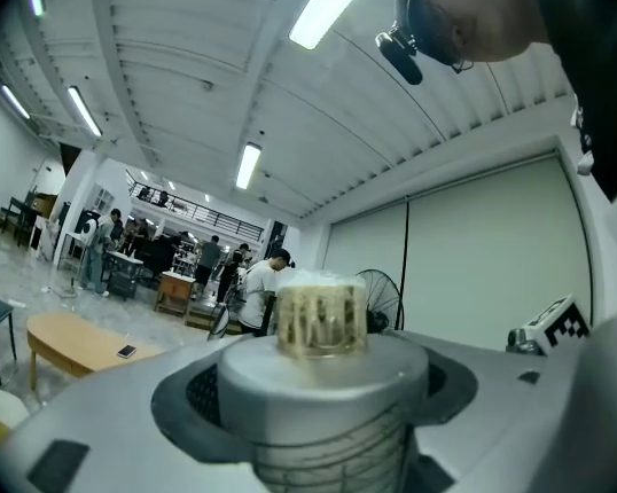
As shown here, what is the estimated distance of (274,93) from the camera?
141.5 cm

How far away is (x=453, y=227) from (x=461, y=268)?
0.44 m

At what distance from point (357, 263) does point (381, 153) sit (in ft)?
5.21

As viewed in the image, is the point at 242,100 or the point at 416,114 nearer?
the point at 416,114

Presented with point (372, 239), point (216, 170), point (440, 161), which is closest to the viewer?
point (440, 161)

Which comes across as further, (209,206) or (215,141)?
(209,206)

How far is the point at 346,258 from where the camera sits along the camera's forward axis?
282.4cm

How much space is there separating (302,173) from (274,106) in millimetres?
1196

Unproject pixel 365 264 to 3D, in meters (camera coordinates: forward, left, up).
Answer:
(2.413, -0.819, -0.259)

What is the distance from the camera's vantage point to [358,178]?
2.44 m

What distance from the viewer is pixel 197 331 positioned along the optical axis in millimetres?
2561

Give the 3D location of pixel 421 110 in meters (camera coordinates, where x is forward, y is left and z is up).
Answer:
(1.181, -1.044, 1.287)

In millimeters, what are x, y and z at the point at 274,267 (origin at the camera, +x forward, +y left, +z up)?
(1791, 355, -222)

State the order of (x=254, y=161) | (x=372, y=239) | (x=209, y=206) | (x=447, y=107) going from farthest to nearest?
1. (x=209, y=206)
2. (x=372, y=239)
3. (x=254, y=161)
4. (x=447, y=107)

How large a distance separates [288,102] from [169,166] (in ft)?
10.74

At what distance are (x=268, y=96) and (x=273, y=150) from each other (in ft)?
2.80

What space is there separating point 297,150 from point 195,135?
1.66m

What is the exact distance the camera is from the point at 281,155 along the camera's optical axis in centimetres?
236.3

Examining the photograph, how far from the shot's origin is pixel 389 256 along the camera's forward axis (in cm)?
208.1

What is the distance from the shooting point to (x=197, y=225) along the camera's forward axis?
465.8cm

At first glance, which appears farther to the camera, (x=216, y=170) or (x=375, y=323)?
(x=216, y=170)

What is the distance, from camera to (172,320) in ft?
8.47

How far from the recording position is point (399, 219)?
2.08 m
